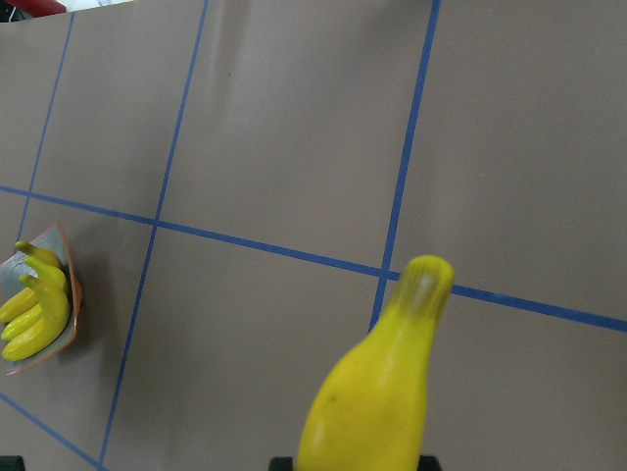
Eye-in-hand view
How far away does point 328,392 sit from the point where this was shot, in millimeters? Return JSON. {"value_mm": 134}
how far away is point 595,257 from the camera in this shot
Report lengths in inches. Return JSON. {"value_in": 16.5}
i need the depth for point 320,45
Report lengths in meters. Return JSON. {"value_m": 0.614}
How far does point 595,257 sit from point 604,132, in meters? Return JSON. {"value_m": 0.120}
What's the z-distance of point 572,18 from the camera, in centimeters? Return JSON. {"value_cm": 45.9}
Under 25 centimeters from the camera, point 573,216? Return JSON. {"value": false}
